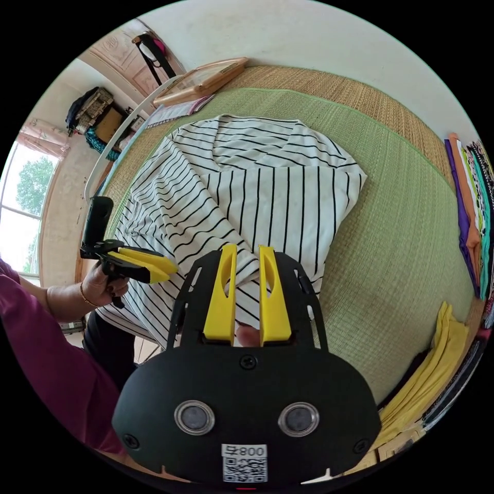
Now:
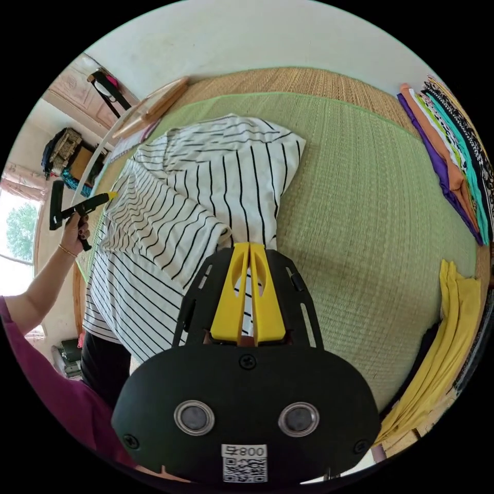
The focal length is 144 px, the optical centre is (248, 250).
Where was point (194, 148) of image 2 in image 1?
[253, 146]
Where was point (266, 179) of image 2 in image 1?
[328, 205]
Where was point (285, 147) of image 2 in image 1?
[349, 179]
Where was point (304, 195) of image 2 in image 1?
[357, 229]
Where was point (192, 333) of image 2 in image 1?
on the gripper
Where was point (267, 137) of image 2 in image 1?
[333, 160]
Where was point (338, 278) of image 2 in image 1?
[366, 306]
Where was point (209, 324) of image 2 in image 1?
on the gripper
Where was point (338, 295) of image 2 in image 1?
[362, 319]
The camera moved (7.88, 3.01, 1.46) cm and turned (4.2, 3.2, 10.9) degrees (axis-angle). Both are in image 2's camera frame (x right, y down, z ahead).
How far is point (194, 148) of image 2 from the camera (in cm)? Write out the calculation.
In image 1: (253, 146)
Lens distortion: too large to triangulate
Estimated depth ≈ 27.4 cm
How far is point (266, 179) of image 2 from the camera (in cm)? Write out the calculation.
In image 1: (328, 205)
Lens distortion: too large to triangulate
Estimated depth ≈ 20.9 cm
